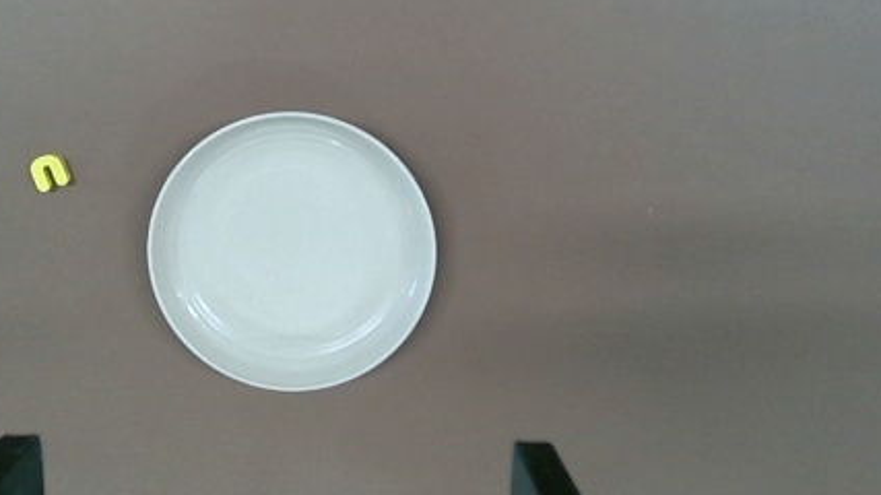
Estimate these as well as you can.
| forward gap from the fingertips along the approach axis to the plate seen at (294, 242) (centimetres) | 40.1 |
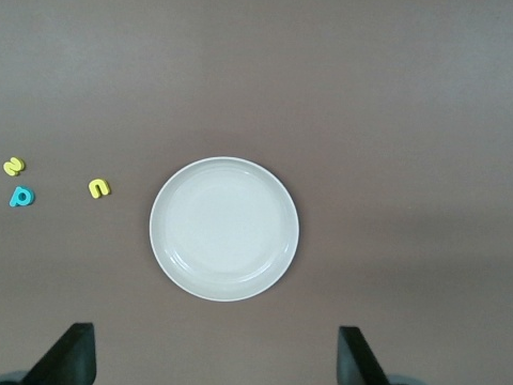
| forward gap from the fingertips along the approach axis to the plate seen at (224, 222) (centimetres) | 40.1 |
